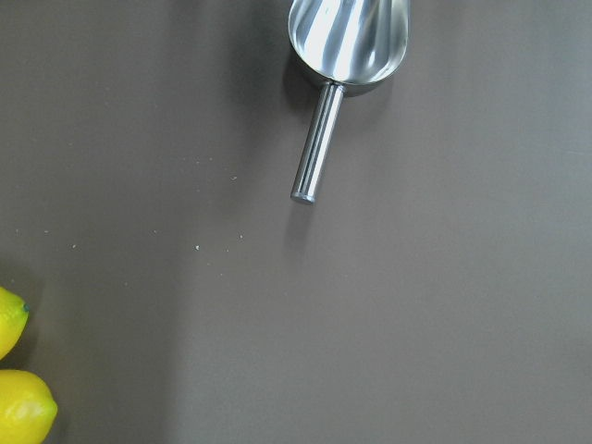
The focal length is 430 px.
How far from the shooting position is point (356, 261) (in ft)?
1.22

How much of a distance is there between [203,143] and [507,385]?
1.117ft

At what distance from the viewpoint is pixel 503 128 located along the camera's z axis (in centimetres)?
38.8

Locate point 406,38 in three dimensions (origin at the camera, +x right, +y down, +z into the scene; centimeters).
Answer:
(8.7, -14.4, 33.9)

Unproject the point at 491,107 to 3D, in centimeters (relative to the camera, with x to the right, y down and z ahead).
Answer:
(17.6, -10.2, 38.7)

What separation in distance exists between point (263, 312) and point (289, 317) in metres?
0.02

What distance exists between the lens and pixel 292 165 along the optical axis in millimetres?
367

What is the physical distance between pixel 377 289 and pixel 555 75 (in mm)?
259

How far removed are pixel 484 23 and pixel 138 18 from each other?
305mm

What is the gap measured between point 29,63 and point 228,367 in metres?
0.30

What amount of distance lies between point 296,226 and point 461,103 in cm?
18.5

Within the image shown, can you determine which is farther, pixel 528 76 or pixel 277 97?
pixel 528 76

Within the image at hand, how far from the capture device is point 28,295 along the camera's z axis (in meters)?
0.34

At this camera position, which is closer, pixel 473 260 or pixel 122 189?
pixel 122 189

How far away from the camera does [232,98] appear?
1.191ft

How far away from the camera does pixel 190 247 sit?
35.6cm

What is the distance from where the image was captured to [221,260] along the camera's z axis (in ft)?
1.18

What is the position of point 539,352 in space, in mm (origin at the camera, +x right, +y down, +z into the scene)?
(219, 119, 385)

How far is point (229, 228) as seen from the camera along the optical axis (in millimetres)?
360

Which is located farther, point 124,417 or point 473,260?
point 473,260

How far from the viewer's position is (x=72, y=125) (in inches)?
13.72
